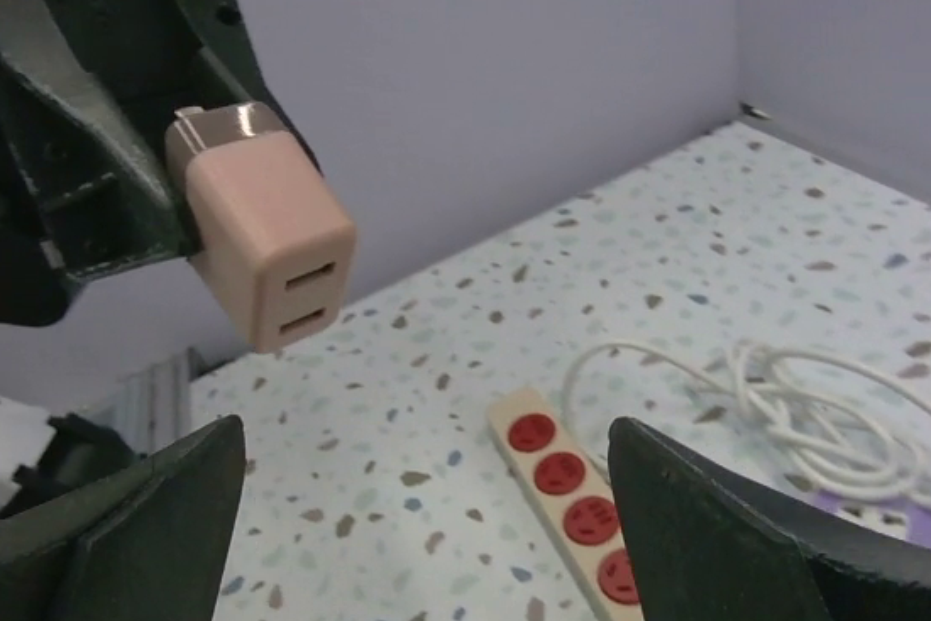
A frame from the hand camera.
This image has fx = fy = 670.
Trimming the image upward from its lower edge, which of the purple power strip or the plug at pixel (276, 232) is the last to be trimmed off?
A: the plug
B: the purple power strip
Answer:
A
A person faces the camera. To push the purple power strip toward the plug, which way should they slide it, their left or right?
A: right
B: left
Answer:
A
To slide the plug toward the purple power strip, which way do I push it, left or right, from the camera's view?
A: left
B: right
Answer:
B
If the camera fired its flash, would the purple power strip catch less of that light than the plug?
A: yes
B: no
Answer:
A
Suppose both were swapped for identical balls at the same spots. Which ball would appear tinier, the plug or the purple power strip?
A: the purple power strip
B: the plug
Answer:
A
